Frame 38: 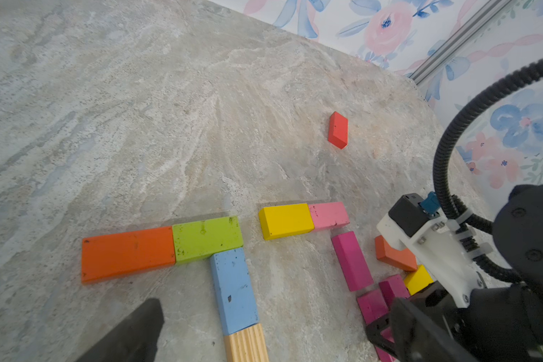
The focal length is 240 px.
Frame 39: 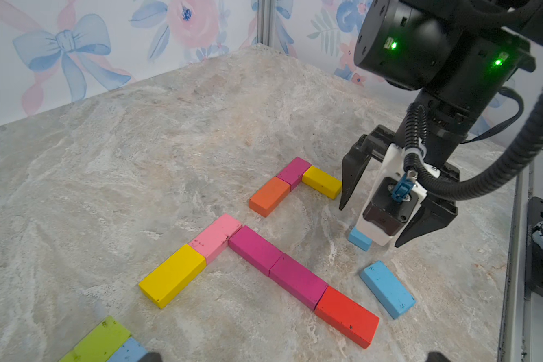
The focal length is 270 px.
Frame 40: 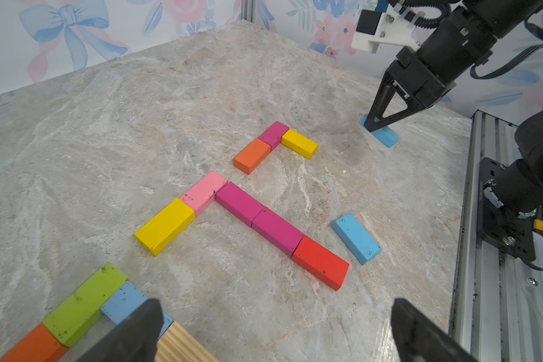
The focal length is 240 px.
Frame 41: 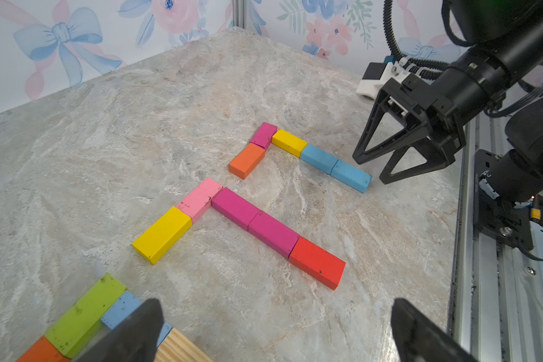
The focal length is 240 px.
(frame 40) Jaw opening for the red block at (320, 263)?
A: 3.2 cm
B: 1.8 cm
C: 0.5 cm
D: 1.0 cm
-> A: 3.2 cm
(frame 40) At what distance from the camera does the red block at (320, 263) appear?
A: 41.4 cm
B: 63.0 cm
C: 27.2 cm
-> C: 27.2 cm
